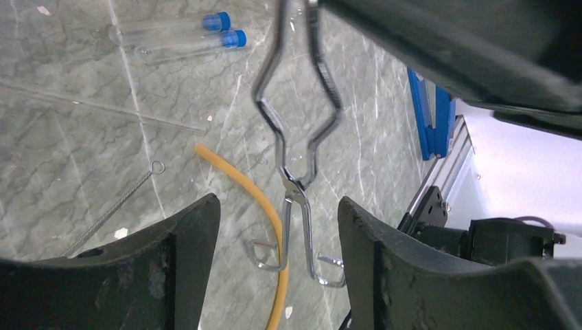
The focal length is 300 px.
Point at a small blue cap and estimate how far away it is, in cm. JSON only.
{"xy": [233, 38], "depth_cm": 22.5}
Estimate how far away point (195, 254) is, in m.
0.112
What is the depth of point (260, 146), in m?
0.252
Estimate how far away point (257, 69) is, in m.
0.253
